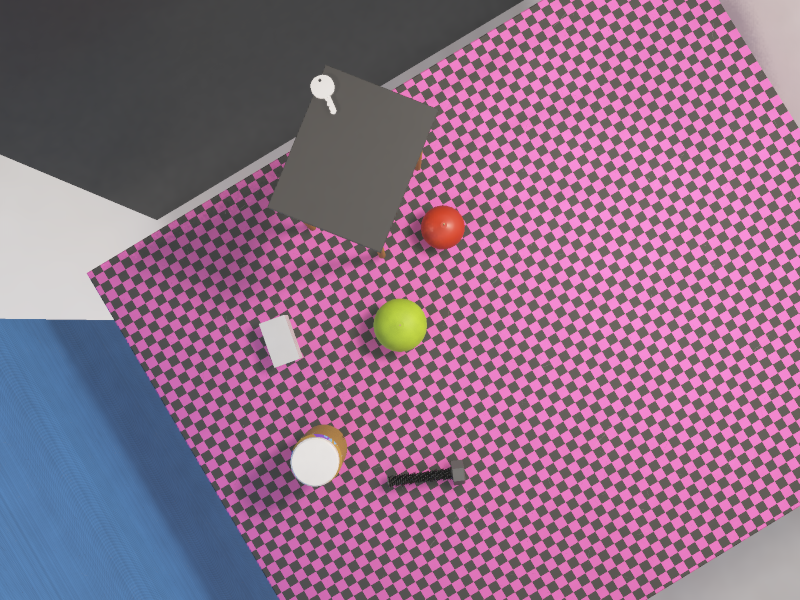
Q: Where along the depth axis is the jar at <318, 455>, counting from the camera?
A: 100.3 centimeters
Q: Say which is nearer to the lens: the bolt at <431, 475> or the key at <324, 90>.
A: the key
Q: Estimate the distance from the camera to pixel <754, 326>.
A: 112.5 centimeters
Q: Ranking pixel <432, 33> and the block at <280, 340> by distance from the camera, which comes out farther?
A: pixel <432, 33>
